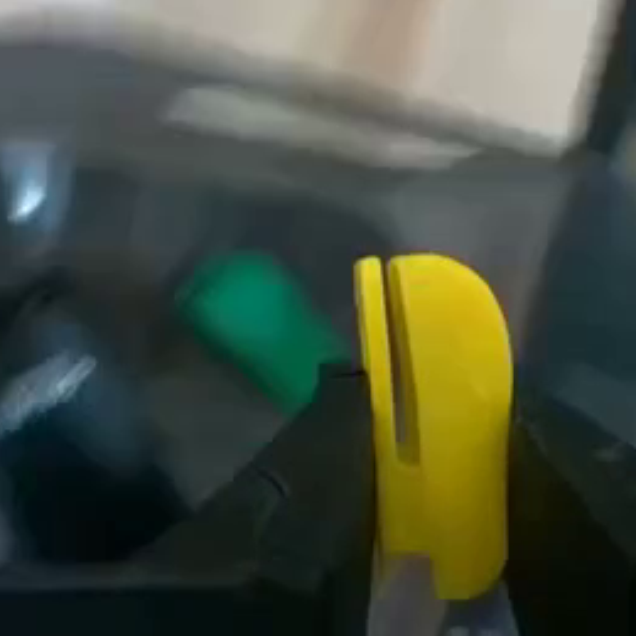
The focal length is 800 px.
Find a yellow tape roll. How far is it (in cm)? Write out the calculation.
Location: (430, 416)
Endpoints: (427, 255), (459, 600)
Size in the image = sqrt((459 - 427)^2 + (600 - 255)^2) = 346 px
Actual size ≈ 4.0 cm
Depth = focal length * actual size / size in the image = 800 * 4.0 / 346 = 9.2 cm
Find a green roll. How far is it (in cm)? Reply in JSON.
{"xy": [259, 315], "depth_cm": 22.0}
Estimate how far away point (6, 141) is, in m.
0.208
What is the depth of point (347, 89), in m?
0.277
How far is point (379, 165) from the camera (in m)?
0.285
